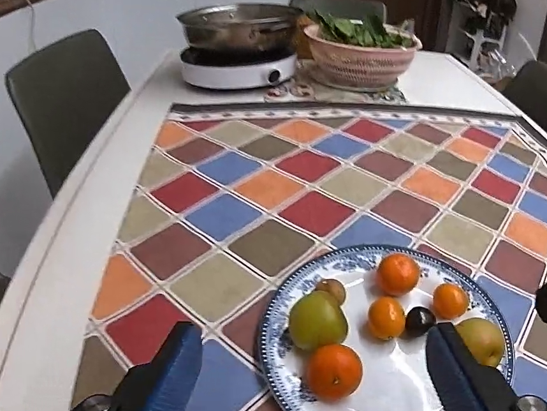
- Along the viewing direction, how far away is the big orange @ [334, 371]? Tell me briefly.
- Roughly 26.1 centimeters.
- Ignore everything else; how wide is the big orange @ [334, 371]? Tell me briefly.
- About 4.1 centimeters, judging by the image.
